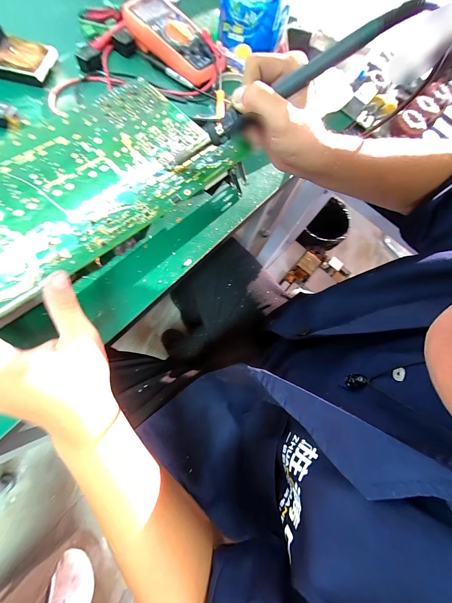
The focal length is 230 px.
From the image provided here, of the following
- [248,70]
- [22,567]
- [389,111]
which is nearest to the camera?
[248,70]

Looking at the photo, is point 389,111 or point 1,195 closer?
point 1,195

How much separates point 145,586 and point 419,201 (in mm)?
517

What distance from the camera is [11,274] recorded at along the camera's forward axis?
0.200 metres

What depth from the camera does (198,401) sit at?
0.387 meters

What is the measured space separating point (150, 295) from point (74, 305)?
0.283 feet

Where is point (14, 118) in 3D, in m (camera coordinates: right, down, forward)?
(-0.287, -0.249, 0.284)

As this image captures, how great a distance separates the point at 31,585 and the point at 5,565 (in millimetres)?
114

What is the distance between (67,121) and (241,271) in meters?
0.367

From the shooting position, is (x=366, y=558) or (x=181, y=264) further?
(x=181, y=264)

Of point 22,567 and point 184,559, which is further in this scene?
point 22,567

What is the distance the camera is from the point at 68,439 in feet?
0.568

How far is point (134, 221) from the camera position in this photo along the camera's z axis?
0.226m

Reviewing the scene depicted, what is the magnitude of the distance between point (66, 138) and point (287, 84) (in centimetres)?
24.8

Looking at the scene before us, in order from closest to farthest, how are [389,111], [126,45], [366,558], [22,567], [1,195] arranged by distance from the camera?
1. [366,558]
2. [1,195]
3. [126,45]
4. [389,111]
5. [22,567]

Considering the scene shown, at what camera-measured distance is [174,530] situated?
21.2cm

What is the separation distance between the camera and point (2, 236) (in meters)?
0.208

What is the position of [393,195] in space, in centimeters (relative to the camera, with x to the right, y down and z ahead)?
(22.4, -14.4, 30.9)

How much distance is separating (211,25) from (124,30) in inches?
6.84

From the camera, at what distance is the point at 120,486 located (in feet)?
0.617

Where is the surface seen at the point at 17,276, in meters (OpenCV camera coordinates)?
(-0.195, -0.024, 0.200)

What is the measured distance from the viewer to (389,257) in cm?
139.3

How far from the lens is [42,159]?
23.9cm
